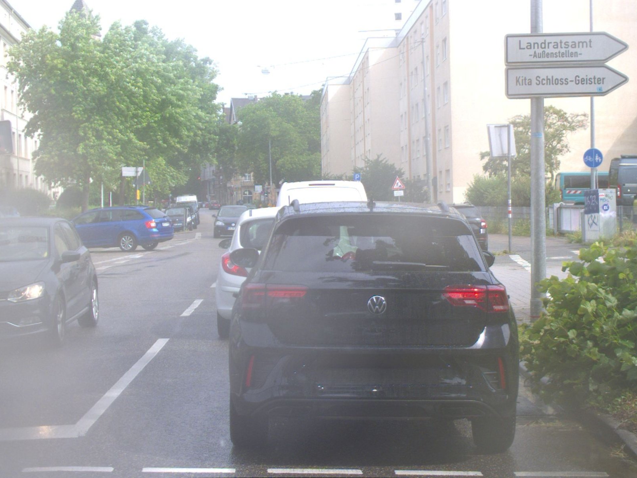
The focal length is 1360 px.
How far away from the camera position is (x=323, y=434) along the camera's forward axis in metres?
7.93

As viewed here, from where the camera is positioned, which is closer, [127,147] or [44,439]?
[44,439]

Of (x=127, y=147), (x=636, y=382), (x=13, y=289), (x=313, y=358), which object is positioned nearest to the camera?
(x=313, y=358)

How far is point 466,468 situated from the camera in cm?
795

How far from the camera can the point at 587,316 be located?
9862 millimetres

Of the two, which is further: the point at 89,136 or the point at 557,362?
the point at 89,136

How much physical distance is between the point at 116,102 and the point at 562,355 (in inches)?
2204

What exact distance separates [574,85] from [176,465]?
9107 millimetres

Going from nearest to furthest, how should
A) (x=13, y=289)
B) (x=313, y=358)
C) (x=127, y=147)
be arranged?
(x=313, y=358)
(x=13, y=289)
(x=127, y=147)

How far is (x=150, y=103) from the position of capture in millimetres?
65790

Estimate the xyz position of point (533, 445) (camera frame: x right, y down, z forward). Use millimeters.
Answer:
(1237, 1179, 7882)

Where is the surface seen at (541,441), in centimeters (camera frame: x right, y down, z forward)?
(132, 120, 813)

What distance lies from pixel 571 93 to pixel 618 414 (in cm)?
701

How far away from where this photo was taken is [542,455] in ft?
26.2

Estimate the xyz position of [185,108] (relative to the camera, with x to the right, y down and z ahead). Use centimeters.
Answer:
(-644, -628, 6581)

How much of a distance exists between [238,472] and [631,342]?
3308 millimetres

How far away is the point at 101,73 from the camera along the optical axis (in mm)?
65650

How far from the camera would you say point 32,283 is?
48.5ft

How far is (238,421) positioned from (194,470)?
0.38 metres

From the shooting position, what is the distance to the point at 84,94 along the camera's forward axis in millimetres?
63969

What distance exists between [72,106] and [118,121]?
2525mm

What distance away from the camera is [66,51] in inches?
2516

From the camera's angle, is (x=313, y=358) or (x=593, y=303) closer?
(x=313, y=358)
